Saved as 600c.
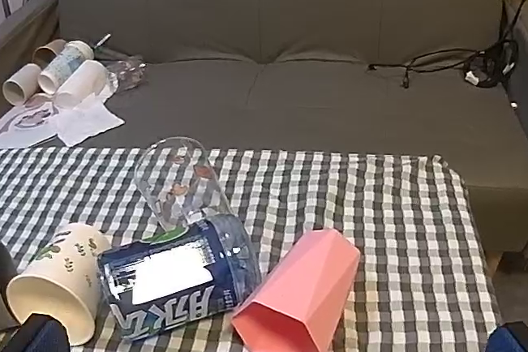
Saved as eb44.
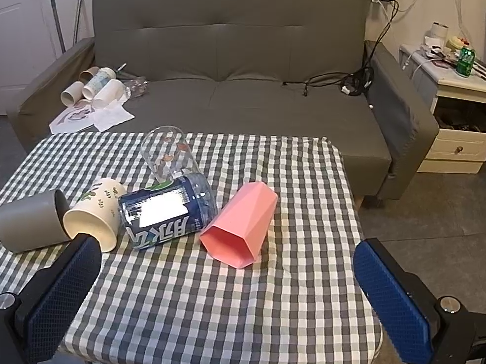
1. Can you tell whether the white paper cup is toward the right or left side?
left
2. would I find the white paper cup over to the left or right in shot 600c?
left
